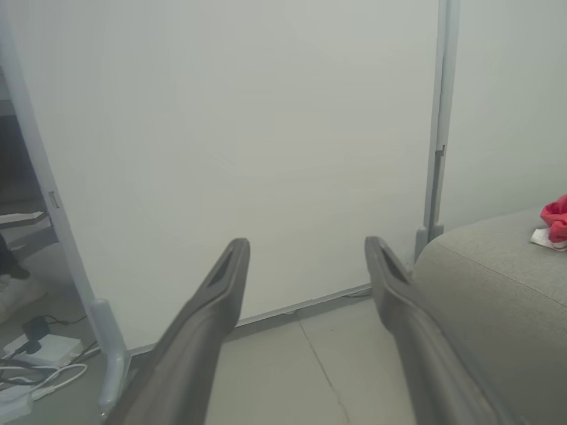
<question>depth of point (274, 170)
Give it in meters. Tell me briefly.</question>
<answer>Point (274, 170) lies at roughly 0.747 m from the camera.</answer>
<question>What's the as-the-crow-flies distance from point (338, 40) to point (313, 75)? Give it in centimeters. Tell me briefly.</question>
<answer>The segment joining point (338, 40) and point (313, 75) has a length of 10.4 cm.</answer>
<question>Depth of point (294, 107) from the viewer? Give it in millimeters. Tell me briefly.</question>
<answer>The depth of point (294, 107) is 706 mm.</answer>
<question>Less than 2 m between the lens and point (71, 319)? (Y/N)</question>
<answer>Y</answer>
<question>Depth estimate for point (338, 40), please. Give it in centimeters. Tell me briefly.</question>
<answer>The distance from the camera to point (338, 40) is 68.3 cm.</answer>
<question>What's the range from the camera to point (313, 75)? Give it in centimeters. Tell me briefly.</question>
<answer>The camera sees point (313, 75) at a depth of 69.5 cm.</answer>
